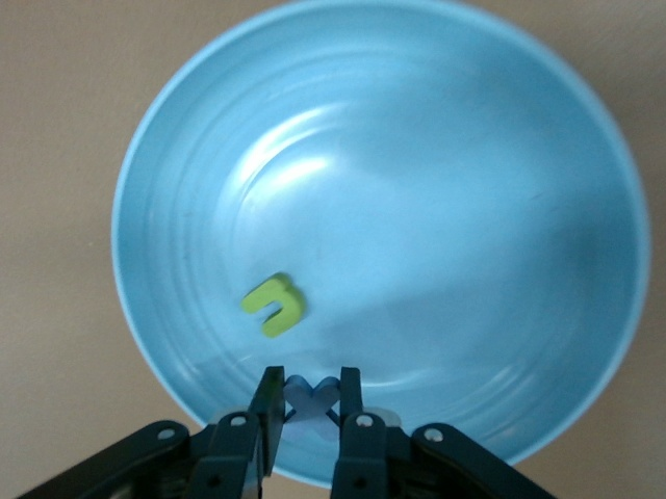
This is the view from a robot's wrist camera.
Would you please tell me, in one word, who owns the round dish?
Unknown
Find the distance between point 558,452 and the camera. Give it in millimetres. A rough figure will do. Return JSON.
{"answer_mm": 192}
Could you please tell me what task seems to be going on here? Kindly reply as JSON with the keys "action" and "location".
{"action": "picking up or placing a small letter-shaped piece with a gripper", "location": "over a round blue dish"}
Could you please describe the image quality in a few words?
Slightly blurry, with soft focus.
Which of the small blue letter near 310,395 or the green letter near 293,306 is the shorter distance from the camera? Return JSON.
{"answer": "small blue letter"}
